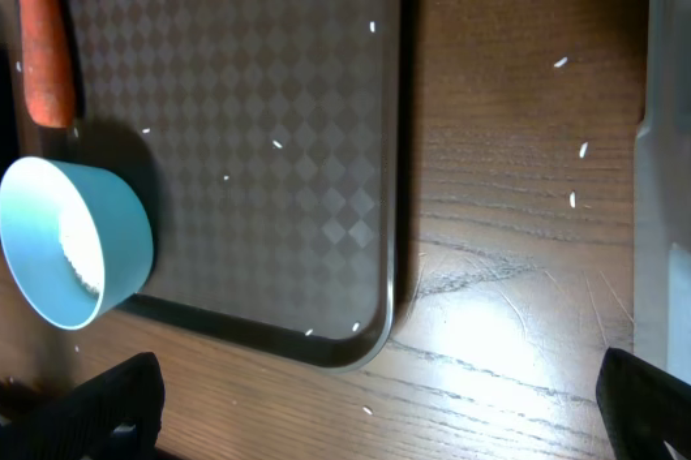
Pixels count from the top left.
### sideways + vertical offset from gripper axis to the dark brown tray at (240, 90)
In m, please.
Left by 0.086m, up by 0.044m

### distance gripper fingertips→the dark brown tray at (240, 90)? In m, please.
0.214m

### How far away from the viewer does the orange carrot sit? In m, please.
0.292m

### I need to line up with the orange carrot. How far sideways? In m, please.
Left by 0.237m

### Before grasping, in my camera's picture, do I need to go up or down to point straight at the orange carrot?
Up

